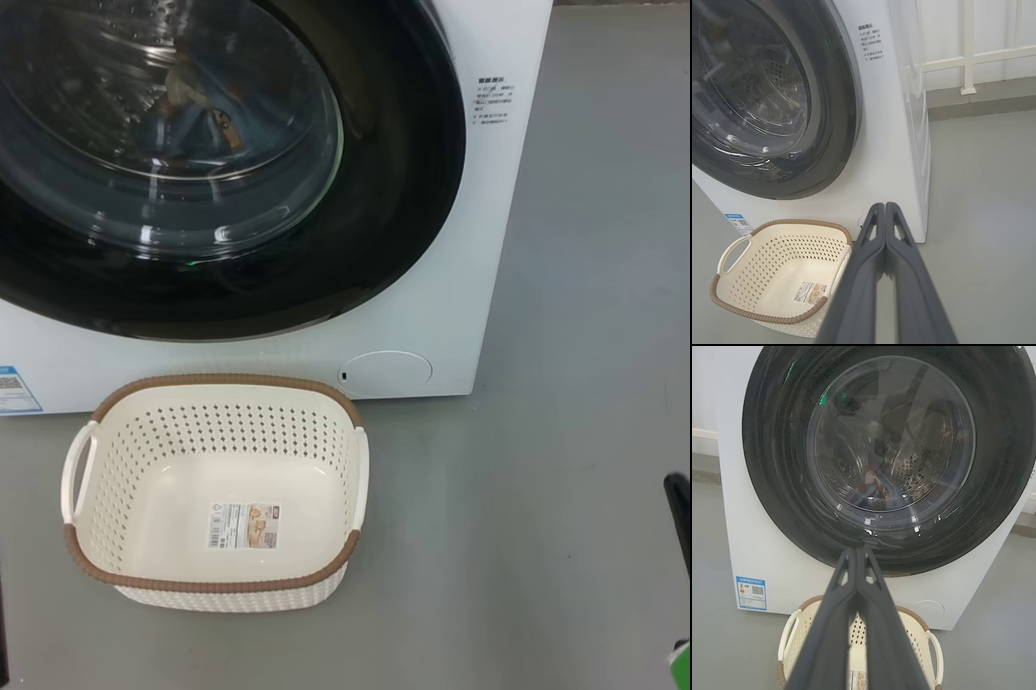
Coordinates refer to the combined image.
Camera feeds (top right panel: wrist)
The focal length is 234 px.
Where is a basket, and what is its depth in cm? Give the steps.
Position in the image: (736, 292)
Opposite edges: (758, 322), (801, 219)
Size in pixels = sqrt((801 - 758)^2 + (322 - 219)^2) = 112 px
Physical size: about 22.5 cm
Depth = focal length * physical size / size in pixels = 234 * 22.5 / 112 = 47.0 cm
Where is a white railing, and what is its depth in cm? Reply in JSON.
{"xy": [1025, 47], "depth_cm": 95.7}
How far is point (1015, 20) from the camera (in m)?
0.913
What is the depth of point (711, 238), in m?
0.791
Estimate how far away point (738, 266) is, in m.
0.521
